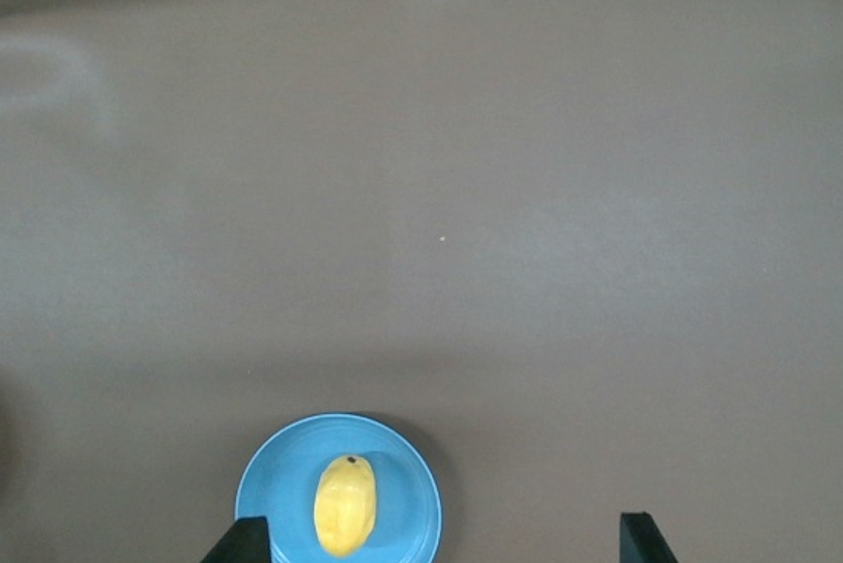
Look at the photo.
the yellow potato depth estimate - 20.6 inches
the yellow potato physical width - 2.1 inches
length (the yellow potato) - 3.4 inches
